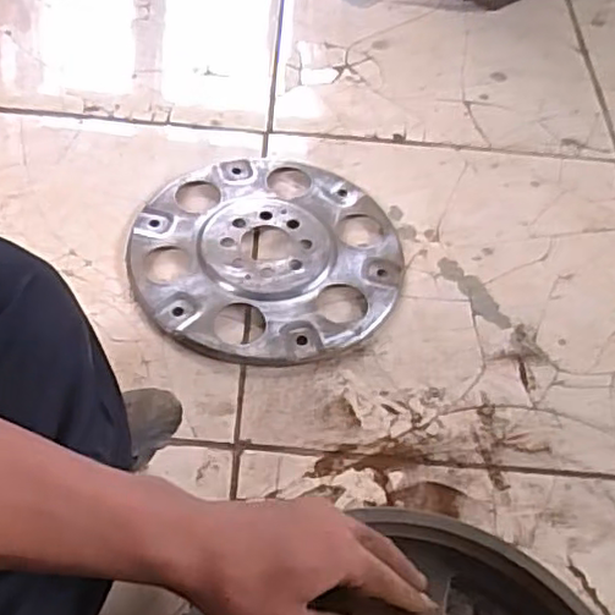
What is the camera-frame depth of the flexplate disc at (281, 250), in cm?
74.1
